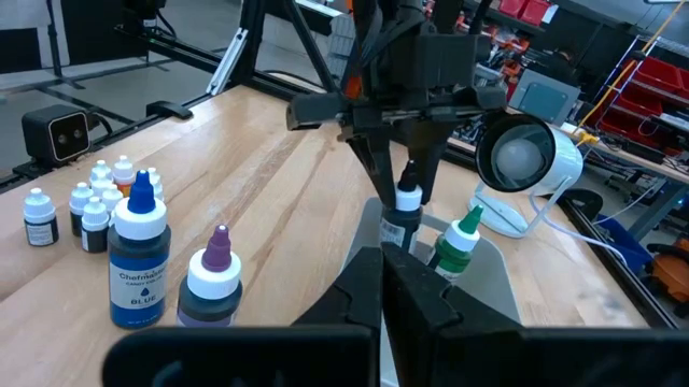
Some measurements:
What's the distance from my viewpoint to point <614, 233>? Around 2.54m.
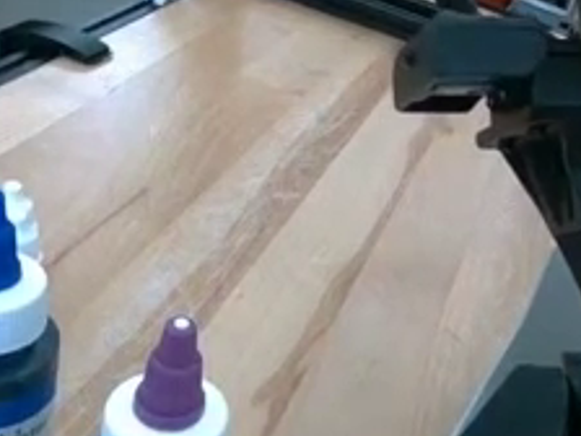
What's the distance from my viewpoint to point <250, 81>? Around 0.60m.
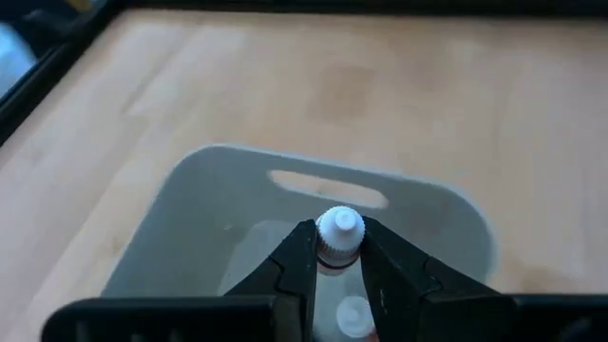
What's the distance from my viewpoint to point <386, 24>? Around 0.27m.
